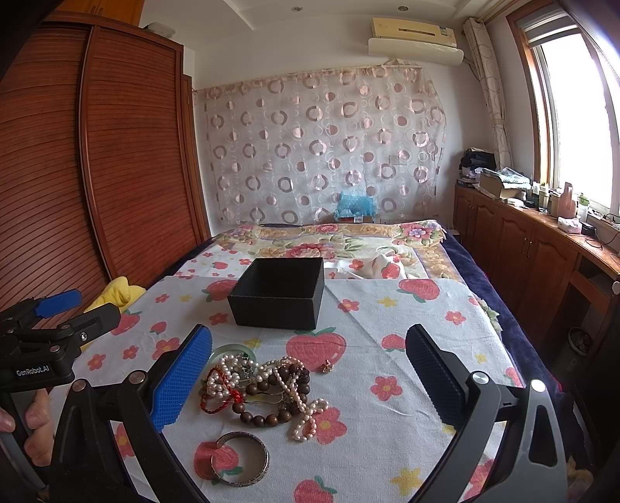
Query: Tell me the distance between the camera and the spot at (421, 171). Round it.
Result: 6 feet.
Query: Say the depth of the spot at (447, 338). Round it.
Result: 1 foot.
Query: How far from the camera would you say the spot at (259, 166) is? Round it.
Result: 7 feet.
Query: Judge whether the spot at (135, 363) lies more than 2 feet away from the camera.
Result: No.
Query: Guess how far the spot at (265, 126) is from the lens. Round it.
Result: 6 feet.
